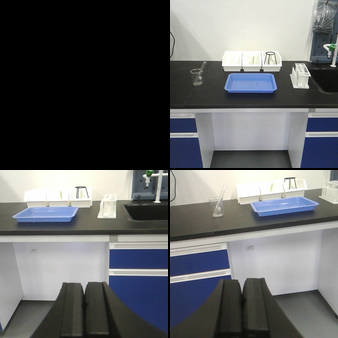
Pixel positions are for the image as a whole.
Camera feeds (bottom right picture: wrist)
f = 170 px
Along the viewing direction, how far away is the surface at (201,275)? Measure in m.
The estimated depth of the surface at (201,275) from the camera is 0.861 metres.
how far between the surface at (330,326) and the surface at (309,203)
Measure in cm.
A string stretched from the surface at (330,326) to the surface at (309,203) would measure 81.6 centimetres.
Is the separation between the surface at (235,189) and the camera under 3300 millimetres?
Yep.
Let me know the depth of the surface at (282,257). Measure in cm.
In this image, the depth of the surface at (282,257) is roughly 129.9 centimetres.
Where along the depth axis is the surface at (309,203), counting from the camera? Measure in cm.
The surface at (309,203) sits 95.8 centimetres from the camera.
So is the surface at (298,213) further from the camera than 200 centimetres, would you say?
Nope.
